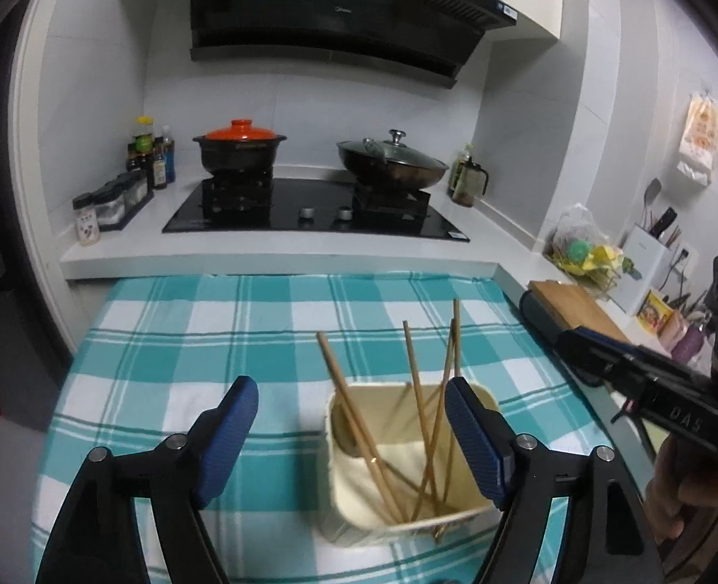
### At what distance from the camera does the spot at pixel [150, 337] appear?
378 millimetres

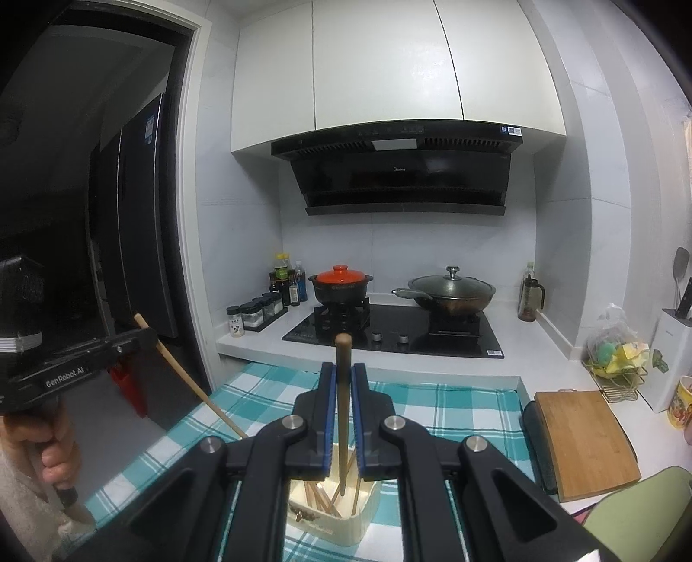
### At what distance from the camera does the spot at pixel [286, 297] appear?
1252 millimetres

